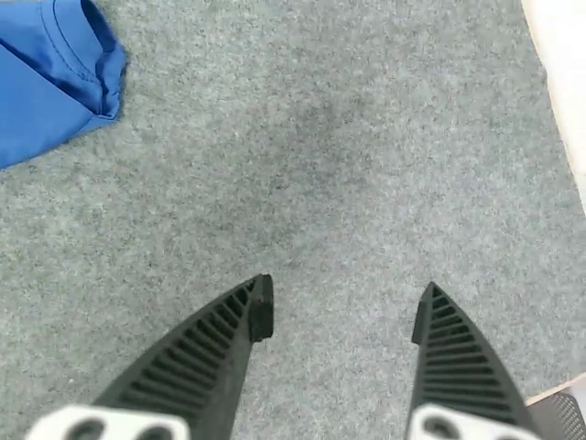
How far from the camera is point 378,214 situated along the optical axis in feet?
1.163

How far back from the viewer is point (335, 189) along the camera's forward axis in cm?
34.5

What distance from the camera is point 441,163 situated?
38.0cm

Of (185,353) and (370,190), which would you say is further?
(370,190)

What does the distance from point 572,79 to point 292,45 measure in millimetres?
294

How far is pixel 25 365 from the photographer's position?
0.264 meters

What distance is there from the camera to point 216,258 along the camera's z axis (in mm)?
308

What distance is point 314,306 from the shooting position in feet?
1.072

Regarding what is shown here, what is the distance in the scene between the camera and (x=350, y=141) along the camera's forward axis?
354 mm

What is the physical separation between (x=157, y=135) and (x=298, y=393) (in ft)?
0.722

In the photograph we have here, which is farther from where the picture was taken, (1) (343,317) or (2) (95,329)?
(1) (343,317)

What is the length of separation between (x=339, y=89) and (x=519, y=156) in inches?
7.71

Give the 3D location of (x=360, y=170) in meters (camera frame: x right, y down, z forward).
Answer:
(0.050, -0.043, 0.354)

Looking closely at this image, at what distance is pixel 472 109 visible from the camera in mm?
398

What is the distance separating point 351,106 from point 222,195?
13.8 centimetres

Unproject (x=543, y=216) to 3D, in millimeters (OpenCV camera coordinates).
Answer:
(238, -4, 409)

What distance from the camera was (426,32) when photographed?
39.1 cm

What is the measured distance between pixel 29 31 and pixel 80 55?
0.035m

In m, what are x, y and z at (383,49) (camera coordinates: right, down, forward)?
(0.074, -0.155, 0.376)

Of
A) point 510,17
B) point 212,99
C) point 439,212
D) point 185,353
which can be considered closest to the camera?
point 185,353

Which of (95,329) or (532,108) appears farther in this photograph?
(532,108)

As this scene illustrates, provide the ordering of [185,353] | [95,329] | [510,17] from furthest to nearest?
1. [510,17]
2. [95,329]
3. [185,353]

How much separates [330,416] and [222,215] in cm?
17.5
